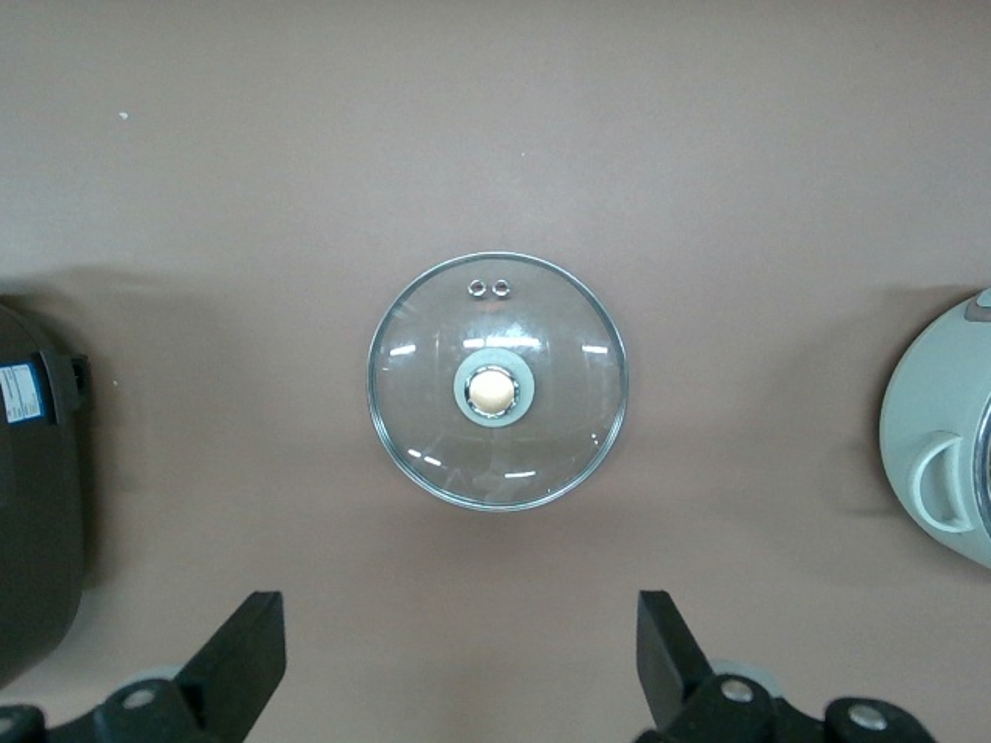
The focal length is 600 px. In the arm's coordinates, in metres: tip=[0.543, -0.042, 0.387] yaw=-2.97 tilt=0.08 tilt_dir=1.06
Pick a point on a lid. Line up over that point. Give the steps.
Lid: at (497, 359)
Going straight down, the gripper lands at: (508, 391)
Gap right in the picture ≈ -0.010 m
Gap up in the picture ≈ 0.024 m
Picture right, in the arm's axes = (cos(yaw), sin(yaw)) = (cos(-2.97), sin(-2.97)) = (-0.985, -0.171)
Picture up, in the arm's axes = (-sin(yaw), cos(yaw)) = (0.171, -0.985)
Move = gap right * picture right + gap up * picture up = -0.010 * (-0.985, -0.171) + 0.024 * (0.171, -0.985) = (0.014, -0.022) m
New position = tip + move = (0.543, -0.042) + (0.014, -0.022) = (0.557, -0.064) m
Length of the move = sqrt(0.014^2 + (-0.022)^2) = 0.026 m
Lined up already (within 0.02 m)? 0.026 >= 0.02, so no
